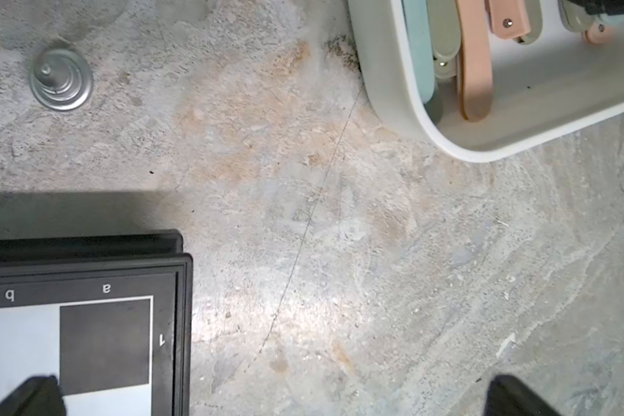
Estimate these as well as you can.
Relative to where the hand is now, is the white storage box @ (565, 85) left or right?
right
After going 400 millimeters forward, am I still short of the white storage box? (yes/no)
no
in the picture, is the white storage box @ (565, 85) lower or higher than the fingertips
higher
